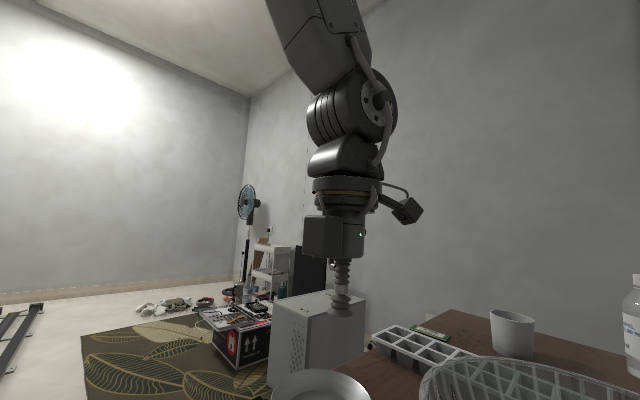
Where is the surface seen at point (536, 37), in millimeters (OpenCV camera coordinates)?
(1055, -792, 1169)

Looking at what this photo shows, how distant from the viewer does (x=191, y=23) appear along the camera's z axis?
7.350 ft

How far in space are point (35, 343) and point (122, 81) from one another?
7.837 feet

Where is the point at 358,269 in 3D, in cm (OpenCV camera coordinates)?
(28.3, 51.0, 176.1)

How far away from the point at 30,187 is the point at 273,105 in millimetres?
2380

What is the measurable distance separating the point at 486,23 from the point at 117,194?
3.329 m

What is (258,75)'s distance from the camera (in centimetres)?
296.4

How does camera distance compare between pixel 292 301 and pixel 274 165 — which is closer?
pixel 292 301

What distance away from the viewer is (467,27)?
4.630 feet

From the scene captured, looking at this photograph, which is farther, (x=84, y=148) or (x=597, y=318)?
(x=84, y=148)

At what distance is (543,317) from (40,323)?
2.998 m

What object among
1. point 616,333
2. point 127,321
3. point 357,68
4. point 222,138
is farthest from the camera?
point 222,138

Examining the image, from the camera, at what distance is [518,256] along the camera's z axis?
1117 millimetres

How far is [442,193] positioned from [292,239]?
57.34 inches

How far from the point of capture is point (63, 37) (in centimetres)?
222.8

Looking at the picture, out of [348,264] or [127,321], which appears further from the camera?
[127,321]

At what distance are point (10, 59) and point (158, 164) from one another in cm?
129.8

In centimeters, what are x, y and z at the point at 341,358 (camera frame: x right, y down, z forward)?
(10.6, 78.4, 118.7)

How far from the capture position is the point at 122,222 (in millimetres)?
2469

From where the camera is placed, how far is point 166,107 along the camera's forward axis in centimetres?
277.6

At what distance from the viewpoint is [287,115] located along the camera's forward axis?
8.962ft

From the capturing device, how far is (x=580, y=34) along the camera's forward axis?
105.7 cm

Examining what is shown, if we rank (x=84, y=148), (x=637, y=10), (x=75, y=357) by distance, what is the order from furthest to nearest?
(x=84, y=148), (x=75, y=357), (x=637, y=10)
